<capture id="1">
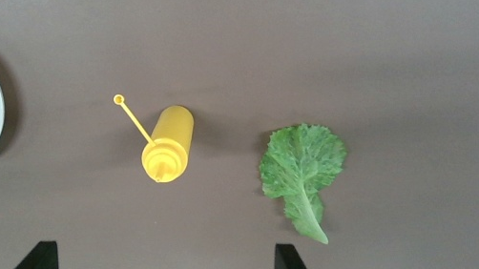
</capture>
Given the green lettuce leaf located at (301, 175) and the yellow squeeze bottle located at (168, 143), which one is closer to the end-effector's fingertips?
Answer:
The yellow squeeze bottle
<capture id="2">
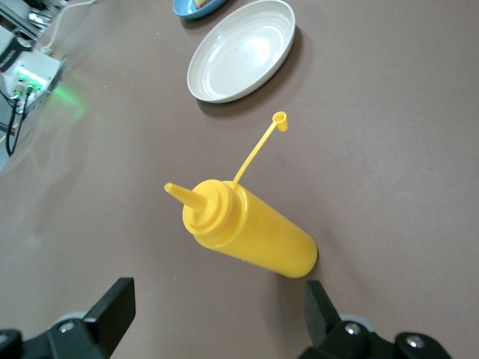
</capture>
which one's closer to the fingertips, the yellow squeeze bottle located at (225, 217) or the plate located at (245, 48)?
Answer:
The yellow squeeze bottle
